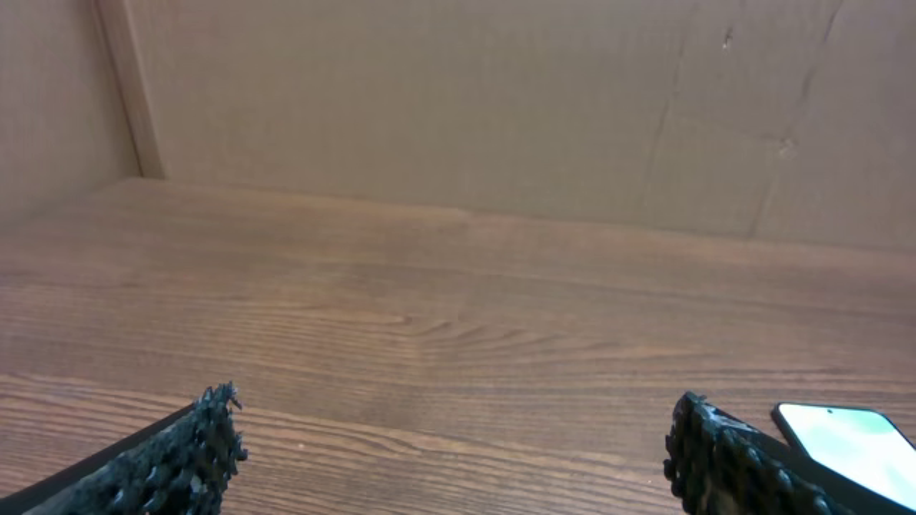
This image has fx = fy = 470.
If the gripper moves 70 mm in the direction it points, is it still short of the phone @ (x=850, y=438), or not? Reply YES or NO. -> YES
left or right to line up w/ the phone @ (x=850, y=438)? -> right
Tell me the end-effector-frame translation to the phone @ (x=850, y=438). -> 257 mm right / 166 mm down / 149 mm forward
